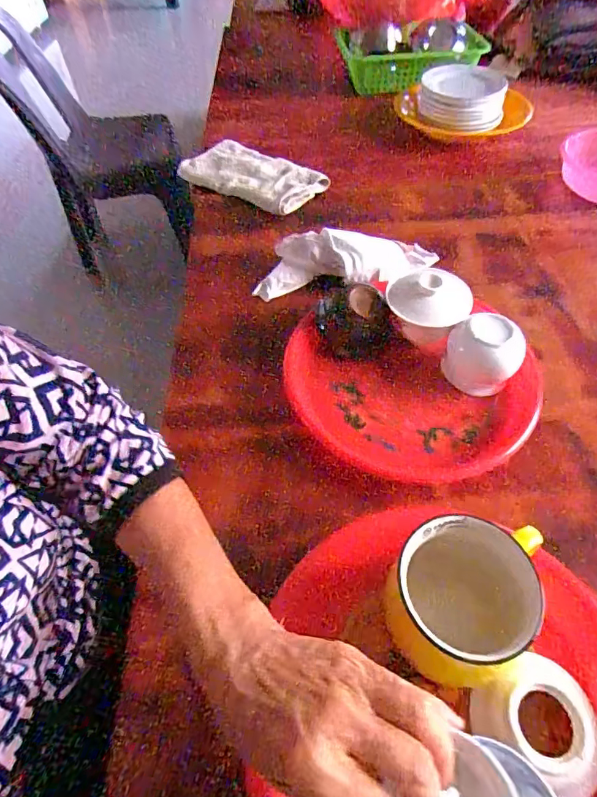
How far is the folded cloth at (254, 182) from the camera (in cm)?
77.5
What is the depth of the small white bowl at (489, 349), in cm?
47.9
